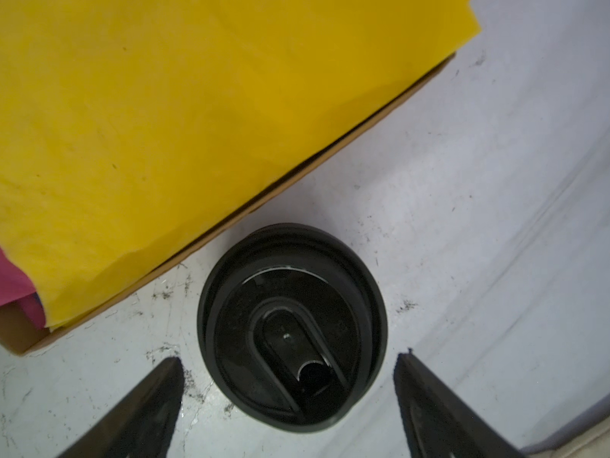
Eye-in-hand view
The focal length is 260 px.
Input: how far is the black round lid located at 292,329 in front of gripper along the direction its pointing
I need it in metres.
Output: 0.018 m
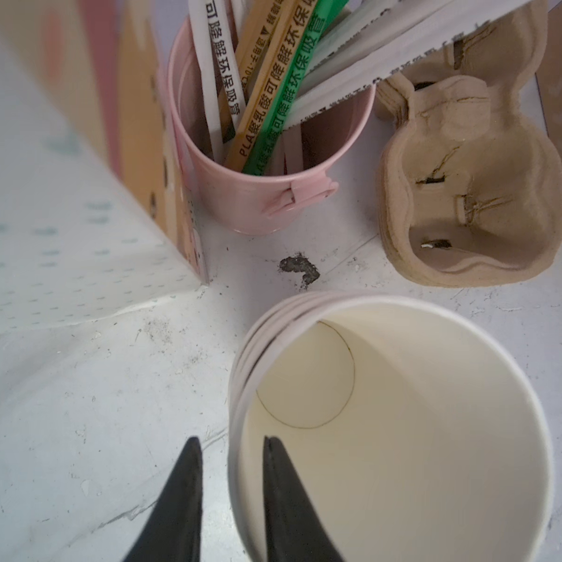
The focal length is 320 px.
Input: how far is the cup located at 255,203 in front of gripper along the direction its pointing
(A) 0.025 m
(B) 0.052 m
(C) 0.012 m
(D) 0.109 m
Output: D
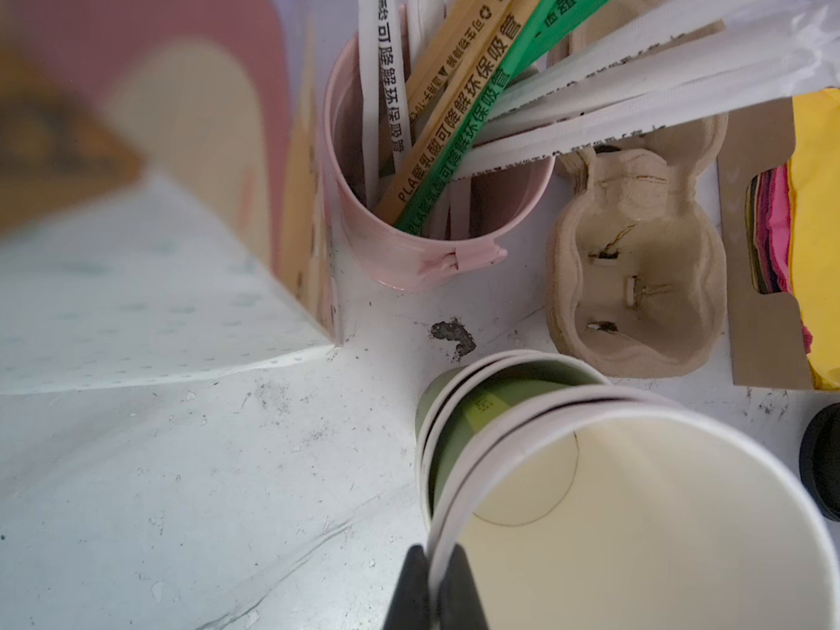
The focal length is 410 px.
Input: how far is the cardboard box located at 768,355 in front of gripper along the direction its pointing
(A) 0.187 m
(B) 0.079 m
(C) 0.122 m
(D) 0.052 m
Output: A
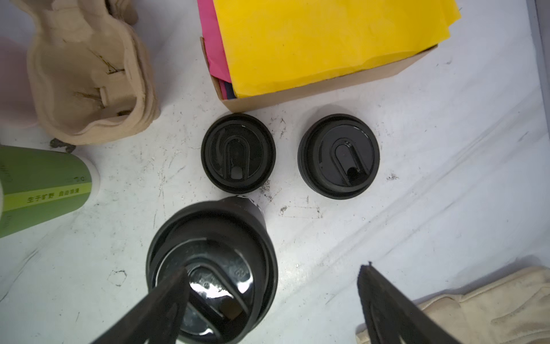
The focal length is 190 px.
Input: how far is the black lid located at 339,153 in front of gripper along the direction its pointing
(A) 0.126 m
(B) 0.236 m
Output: A
